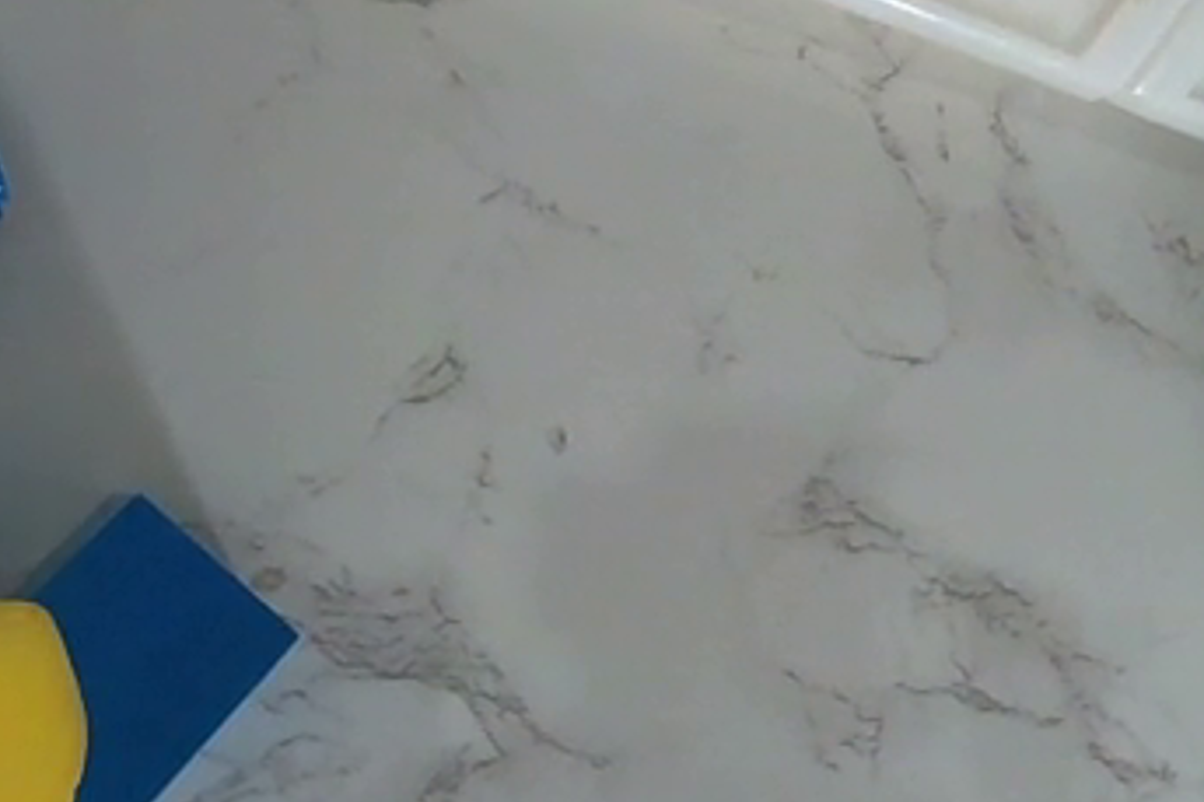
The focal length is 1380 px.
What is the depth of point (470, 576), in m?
0.25
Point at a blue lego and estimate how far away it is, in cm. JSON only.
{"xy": [173, 639], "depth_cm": 19.2}
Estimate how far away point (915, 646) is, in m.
0.29
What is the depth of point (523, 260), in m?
0.26
